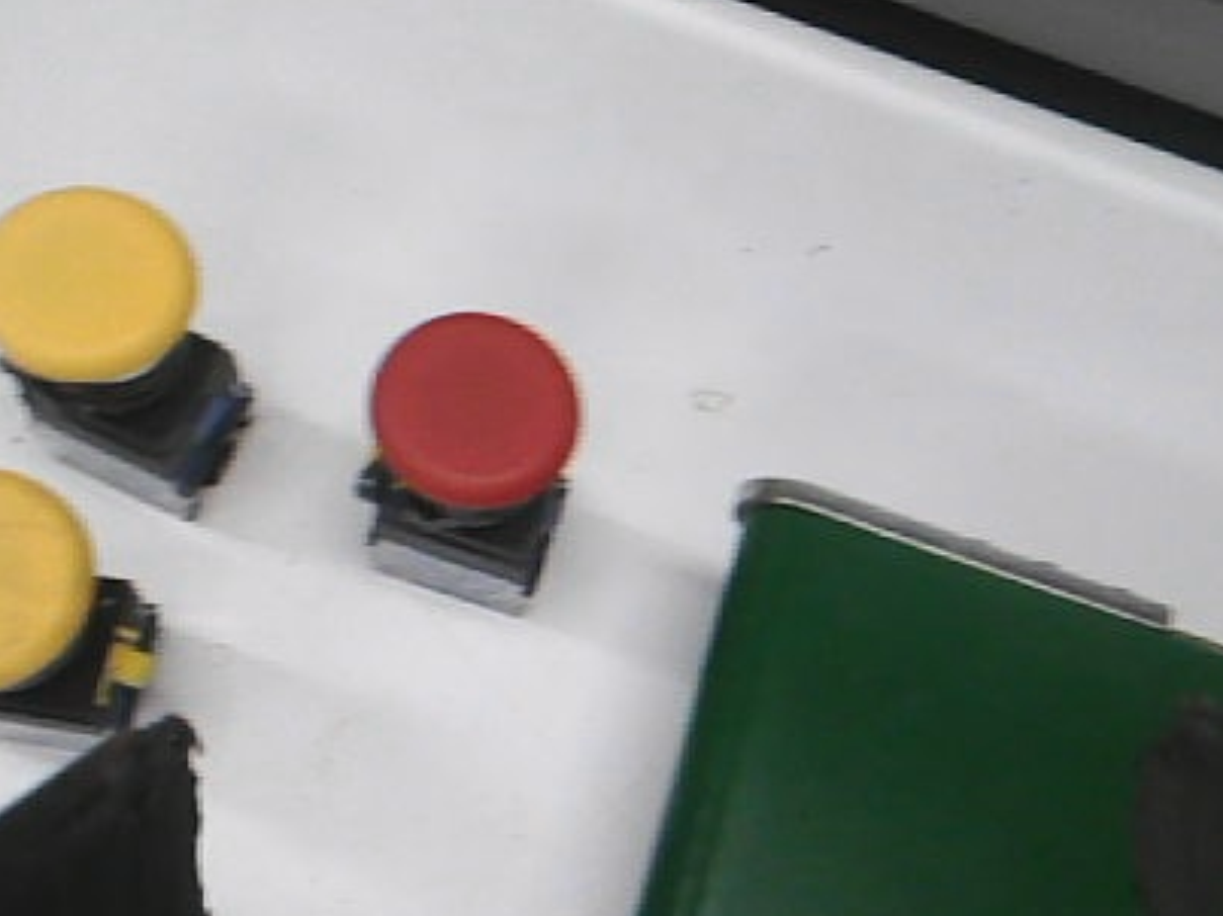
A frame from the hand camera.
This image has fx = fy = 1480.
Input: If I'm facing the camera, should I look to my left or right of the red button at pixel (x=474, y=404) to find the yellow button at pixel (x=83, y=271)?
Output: right
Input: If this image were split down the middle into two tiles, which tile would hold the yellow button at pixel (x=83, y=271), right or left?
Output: left
